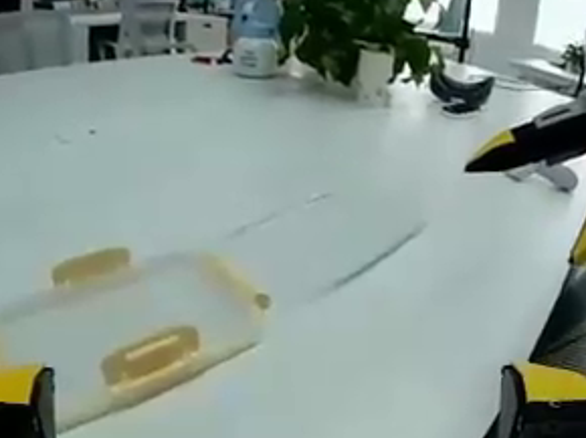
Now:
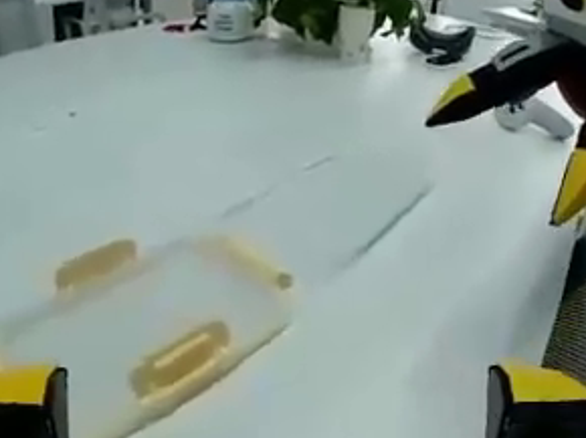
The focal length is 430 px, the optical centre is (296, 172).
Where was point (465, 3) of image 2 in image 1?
[493, 53]
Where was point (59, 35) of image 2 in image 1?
[93, 55]
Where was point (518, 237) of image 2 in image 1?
[504, 280]
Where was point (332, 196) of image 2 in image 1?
[325, 229]
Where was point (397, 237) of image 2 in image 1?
[381, 271]
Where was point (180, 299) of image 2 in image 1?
[165, 307]
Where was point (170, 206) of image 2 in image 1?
[170, 224]
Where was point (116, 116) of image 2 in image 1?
[133, 137]
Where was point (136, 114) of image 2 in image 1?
[152, 137]
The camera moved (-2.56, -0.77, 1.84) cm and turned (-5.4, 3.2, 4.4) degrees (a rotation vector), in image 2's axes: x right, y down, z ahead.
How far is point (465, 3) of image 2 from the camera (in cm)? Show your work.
Match in image 1: (493, 53)
Lens distortion: too large to triangulate
Depth by eye ≈ 502.6 cm
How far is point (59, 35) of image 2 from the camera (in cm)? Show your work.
Match in image 1: (93, 55)
Lens distortion: too large to triangulate
Depth by eye ≈ 259.3 cm
